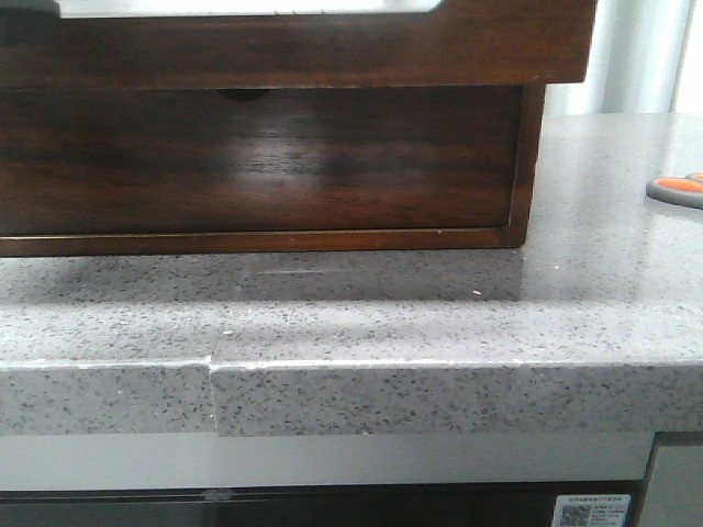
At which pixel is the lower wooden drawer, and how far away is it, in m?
(401, 157), 0.325 m
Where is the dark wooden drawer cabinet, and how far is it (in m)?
(85, 171), 0.326 m
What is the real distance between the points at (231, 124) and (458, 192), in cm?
14.3
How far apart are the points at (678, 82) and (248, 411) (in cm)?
85.5
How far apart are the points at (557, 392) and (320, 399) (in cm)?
10.6
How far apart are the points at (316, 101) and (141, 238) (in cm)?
14.1
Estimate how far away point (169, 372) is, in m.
0.242
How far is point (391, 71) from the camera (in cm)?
22.1
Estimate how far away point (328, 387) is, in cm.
24.1
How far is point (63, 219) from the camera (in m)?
0.337
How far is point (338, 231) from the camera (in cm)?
34.5
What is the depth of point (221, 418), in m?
0.248
